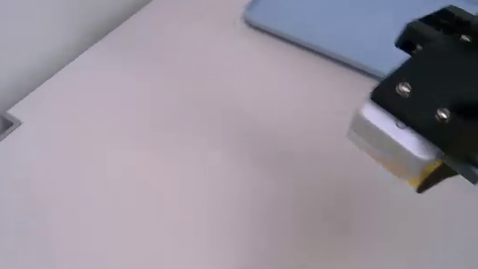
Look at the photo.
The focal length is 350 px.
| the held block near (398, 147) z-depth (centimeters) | 15.8 |
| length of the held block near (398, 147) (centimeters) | 4.1 |
